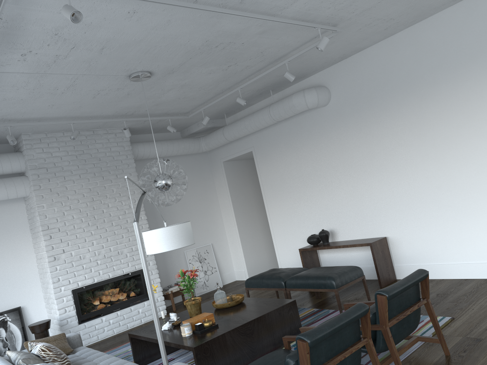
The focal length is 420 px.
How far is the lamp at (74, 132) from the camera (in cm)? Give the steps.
Opposite edges: (73, 124), (71, 140)
Real span ≈ 22.4 cm
Apparent span = √((73 − 71)² + (140 − 124)²) = 16 px
Distance = focal length × real span / apparent span = 420 × 22.4 / 16 = 588.0 cm
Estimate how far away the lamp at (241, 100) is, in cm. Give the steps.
Opposite edges: (238, 90), (245, 105)
Real span ≈ 23.7 cm
Apparent span = √((245 − 238)² + (105 − 90)²) = 17 px
Distance = focal length × real span / apparent span = 420 × 23.7 / 17 = 585.5 cm
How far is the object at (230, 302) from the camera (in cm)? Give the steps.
Opposite edges: (212, 305), (244, 295)
Real span ≈ 38.3 cm
Apparent span = √((244 − 212)² + (305 − 295)²) = 34 px
Distance = focal length × real span / apparent span = 420 × 38.3 / 34 = 473.1 cm
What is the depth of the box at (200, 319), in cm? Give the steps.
Opposite edges: (182, 323), (213, 313)
Real span ≈ 32.5 cm
Apparent span = √((213 − 182)² + (323 − 313)²) = 33 px
Distance = focal length × real span / apparent span = 420 × 32.5 / 33 = 413.6 cm
